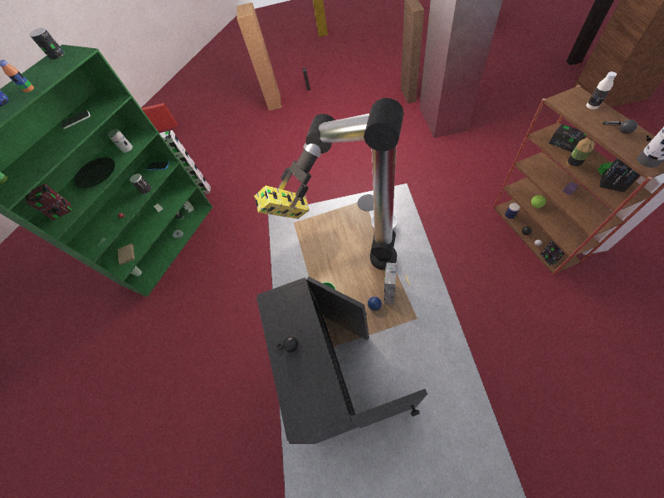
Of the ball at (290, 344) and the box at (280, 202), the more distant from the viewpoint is the box.
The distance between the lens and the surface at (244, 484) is 159.5 centimeters.
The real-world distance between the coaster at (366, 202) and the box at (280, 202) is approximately 56.9 centimeters.
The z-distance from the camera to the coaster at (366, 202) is 159.3 centimeters.
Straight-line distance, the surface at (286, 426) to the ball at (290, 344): 20.0 centimeters.
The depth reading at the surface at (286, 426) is 81.7 centimeters.
